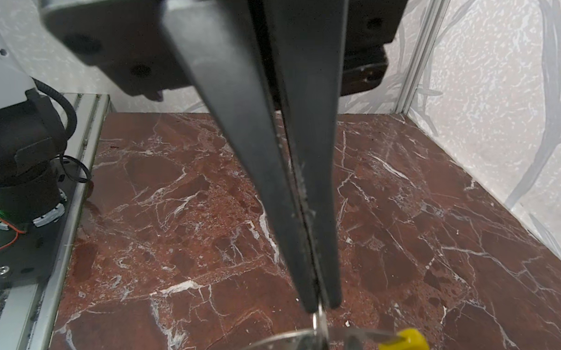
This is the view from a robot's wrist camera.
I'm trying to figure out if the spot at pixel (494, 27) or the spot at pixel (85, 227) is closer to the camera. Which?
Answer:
spot at pixel (85, 227)
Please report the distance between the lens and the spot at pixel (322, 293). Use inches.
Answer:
3.3
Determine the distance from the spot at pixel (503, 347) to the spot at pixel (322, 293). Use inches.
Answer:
16.3
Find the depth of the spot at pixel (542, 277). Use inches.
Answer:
17.4
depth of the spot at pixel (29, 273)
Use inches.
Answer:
14.6
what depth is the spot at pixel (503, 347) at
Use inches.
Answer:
13.8
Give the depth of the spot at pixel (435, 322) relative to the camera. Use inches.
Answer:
14.6
